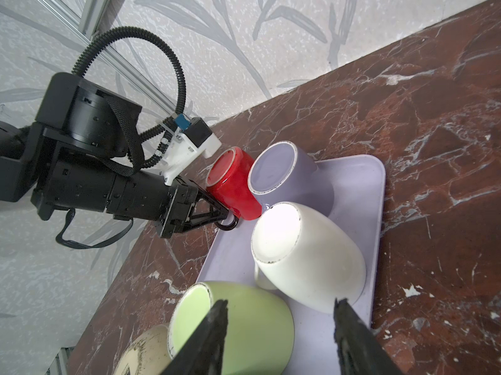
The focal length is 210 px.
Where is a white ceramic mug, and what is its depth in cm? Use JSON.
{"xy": [309, 261], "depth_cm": 16.0}
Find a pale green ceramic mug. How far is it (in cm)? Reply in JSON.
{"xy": [259, 340], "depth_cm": 19.1}
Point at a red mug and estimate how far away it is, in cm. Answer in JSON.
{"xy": [228, 173], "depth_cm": 30.1}
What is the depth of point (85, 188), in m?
0.219
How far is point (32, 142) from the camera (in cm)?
18.7
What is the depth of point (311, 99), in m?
0.450
